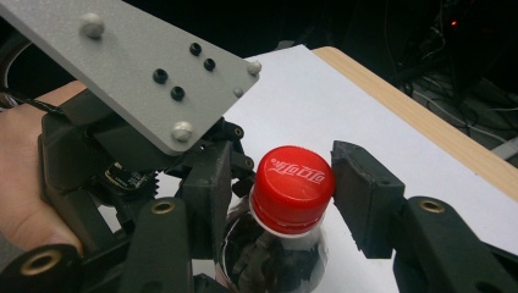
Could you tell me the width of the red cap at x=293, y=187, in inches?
1.0 inches
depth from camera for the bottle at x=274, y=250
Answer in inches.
Depth: 4.6 inches.
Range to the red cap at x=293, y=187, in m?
Close to 0.093 metres.
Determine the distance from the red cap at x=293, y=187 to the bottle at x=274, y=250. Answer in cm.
~3.9 centimetres
